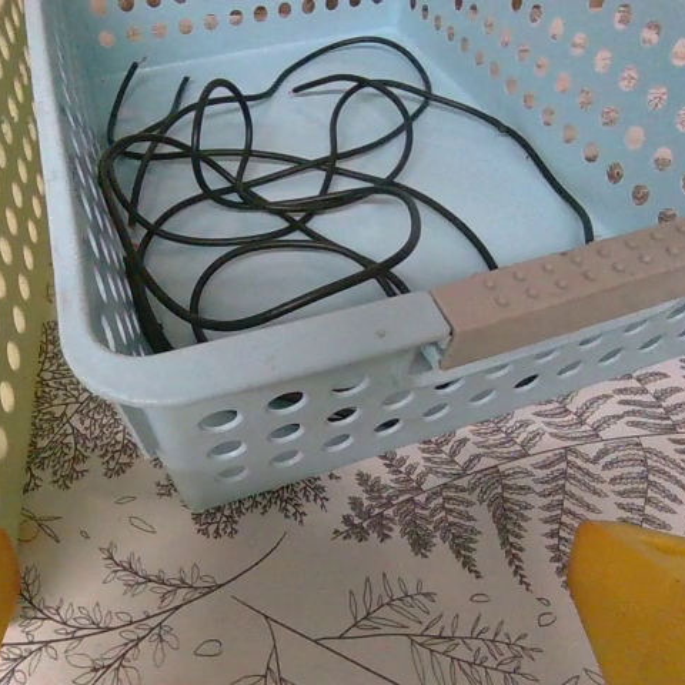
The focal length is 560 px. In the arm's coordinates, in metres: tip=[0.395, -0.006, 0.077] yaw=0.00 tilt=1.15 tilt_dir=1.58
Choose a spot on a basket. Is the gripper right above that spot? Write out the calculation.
Basket: at (620, 92)
Going straight down, the gripper lands at: (298, 641)
Error right in the image ≈ 0.128 m
Error up in the image ≈ 0.173 m
Image right, in the arm's axes = (cos(yaw), sin(yaw)) = (cos(0.00), sin(0.00)) = (1.000, 0.000)
Image up, in the arm's axes = (-sin(yaw), cos(yaw)) = (0.000, 1.000)
Move = error right × image right + error up × image up = 0.128 × (1.000, 0.000) + 0.173 × (0.000, 1.000) = (0.128, 0.173) m
Goal = tip + move = (0.395, -0.006) + (0.128, 0.173) = (0.523, 0.167) m
Length of the move = √(0.128² + 0.173²) = 0.215 m
Lined up (within 0.02 m)? 0.215 ≥ 0.02, so no
